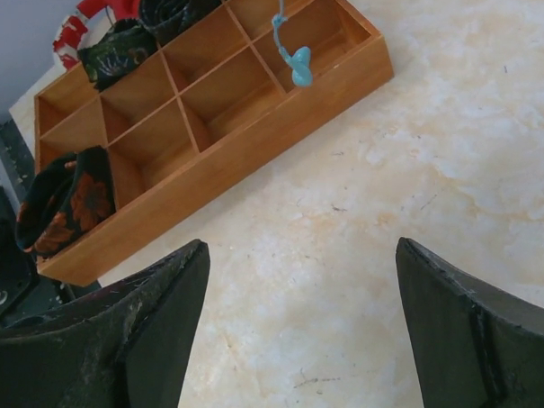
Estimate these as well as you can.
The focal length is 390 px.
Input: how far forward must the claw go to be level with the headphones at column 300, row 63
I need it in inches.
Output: Around 6.8 inches
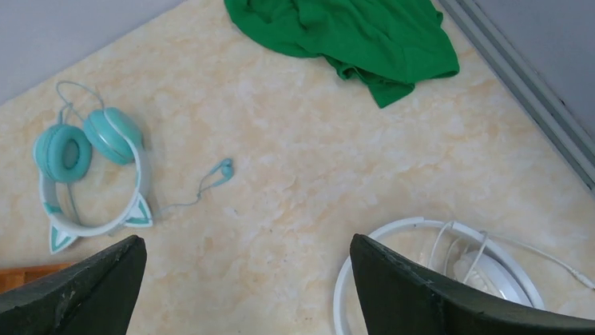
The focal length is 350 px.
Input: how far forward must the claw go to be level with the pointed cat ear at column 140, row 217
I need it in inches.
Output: Around 8.1 inches
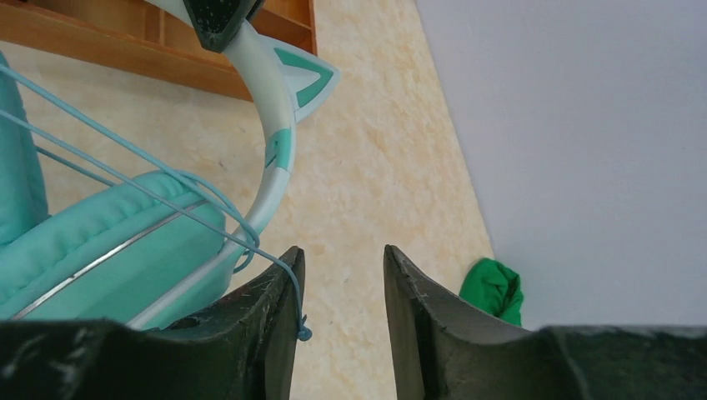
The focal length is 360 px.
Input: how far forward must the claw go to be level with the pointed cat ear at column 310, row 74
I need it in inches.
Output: Around 4.2 inches
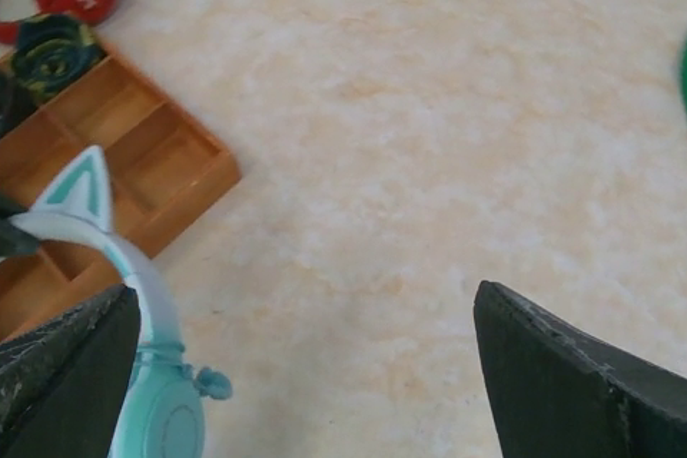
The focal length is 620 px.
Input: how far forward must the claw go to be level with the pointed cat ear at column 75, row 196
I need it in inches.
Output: Around 5.5 inches
